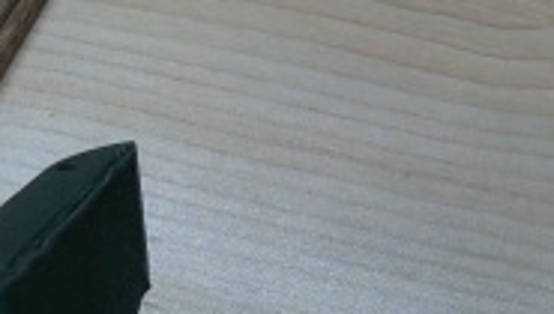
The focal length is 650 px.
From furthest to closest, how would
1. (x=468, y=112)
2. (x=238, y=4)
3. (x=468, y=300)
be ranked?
1. (x=238, y=4)
2. (x=468, y=112)
3. (x=468, y=300)

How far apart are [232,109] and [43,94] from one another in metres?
0.049

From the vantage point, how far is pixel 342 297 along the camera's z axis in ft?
0.462

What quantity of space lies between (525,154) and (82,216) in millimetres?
109

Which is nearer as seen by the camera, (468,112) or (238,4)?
(468,112)

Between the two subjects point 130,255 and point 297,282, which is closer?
point 130,255

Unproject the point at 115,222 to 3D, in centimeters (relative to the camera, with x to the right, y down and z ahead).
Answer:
(-2.0, 0.8, 8.7)

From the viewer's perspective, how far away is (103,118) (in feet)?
0.549

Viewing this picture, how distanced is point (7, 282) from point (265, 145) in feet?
0.319

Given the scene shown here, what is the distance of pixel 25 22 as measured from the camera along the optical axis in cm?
18.1

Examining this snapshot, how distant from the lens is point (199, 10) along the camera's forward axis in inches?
7.08

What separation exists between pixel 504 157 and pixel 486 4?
1.84 inches

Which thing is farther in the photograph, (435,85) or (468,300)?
(435,85)

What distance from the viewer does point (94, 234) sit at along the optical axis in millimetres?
82

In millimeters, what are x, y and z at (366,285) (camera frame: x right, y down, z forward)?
(20, 28, 141)

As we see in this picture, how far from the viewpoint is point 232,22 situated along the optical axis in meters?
0.177

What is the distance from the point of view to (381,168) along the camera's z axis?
0.153m

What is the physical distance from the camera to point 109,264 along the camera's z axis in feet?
0.282

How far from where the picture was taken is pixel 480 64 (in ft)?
0.535

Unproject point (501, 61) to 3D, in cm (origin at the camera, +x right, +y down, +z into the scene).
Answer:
(5.8, -2.5, 16.3)

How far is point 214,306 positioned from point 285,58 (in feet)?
0.216

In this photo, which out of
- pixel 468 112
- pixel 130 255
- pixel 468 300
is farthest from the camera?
pixel 468 112
